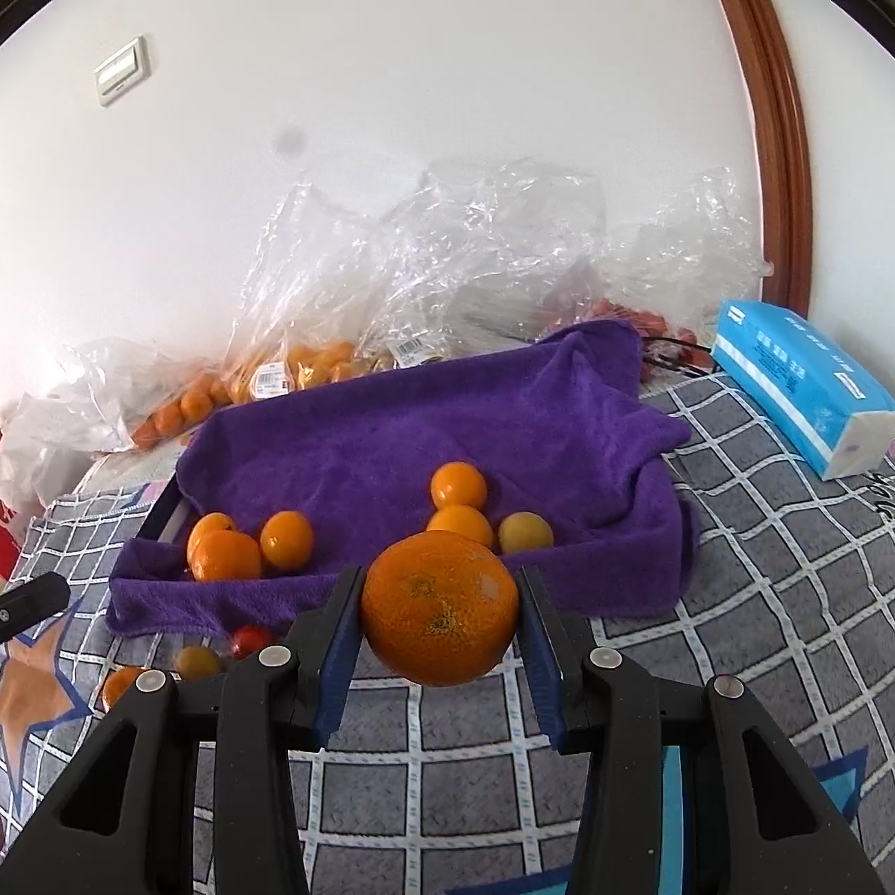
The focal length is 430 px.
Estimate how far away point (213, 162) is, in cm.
34.9
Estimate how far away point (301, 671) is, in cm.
7.2
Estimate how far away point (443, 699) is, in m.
0.163
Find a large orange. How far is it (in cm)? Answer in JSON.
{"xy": [441, 601], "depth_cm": 9.5}
